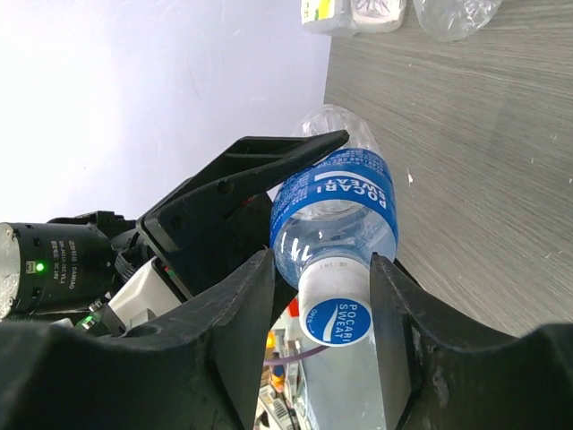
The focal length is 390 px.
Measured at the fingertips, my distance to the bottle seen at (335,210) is 3 centimeters.
